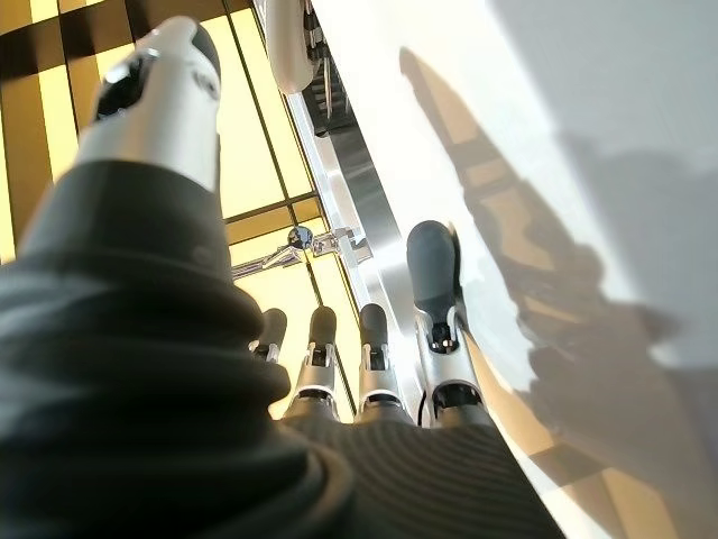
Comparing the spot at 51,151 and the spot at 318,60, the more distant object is the spot at 51,151.
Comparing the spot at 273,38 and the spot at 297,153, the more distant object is the spot at 297,153.
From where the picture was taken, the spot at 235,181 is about 73.2 cm away.
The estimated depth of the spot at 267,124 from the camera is 76.4 cm.
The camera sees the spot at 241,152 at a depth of 74.9 cm.
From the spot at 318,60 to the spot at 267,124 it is 33.4 cm.
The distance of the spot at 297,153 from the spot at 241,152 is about 12.1 cm.
